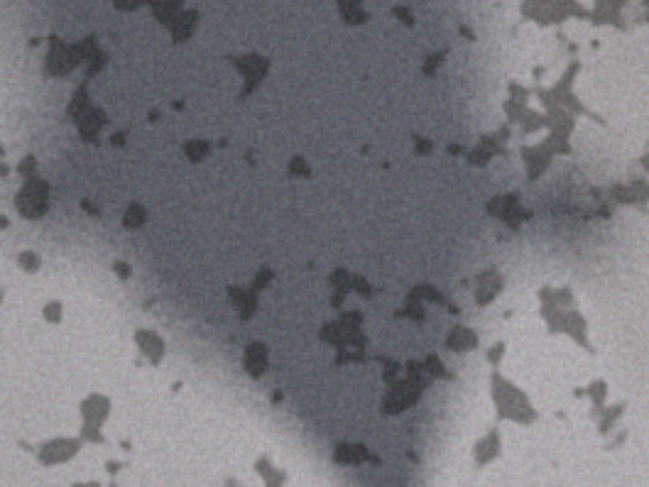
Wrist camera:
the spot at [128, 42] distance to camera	209 mm
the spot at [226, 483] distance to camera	205 mm
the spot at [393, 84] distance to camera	201 mm
